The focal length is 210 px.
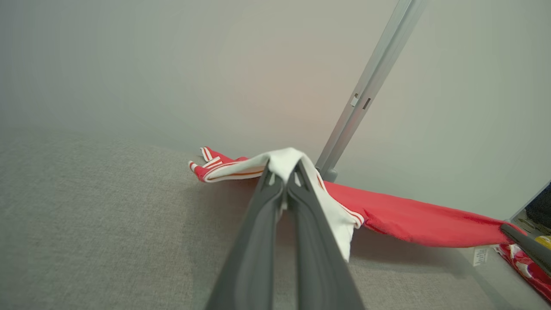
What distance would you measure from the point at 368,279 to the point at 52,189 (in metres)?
0.338

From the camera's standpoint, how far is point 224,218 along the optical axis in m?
0.232

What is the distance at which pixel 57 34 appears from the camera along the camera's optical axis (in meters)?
0.441

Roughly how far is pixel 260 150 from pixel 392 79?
1.415 feet

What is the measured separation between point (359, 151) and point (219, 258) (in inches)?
24.05

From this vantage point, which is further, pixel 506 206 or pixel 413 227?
pixel 506 206

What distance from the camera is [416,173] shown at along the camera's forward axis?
2.502 ft

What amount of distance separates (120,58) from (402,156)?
0.875 m

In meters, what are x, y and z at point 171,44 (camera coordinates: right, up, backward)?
(-0.242, 0.242, -0.481)

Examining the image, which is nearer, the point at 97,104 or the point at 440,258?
the point at 440,258

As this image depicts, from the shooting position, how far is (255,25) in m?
0.480

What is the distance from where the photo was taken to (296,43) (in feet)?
1.671

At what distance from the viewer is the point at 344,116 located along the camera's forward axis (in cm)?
62.5

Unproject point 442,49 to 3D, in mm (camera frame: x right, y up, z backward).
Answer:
(462, 274, -562)

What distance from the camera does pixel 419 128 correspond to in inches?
26.48

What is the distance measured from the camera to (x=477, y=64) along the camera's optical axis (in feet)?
1.938

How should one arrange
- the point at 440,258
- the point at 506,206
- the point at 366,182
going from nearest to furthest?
the point at 440,258 → the point at 366,182 → the point at 506,206

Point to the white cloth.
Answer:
(284, 162)
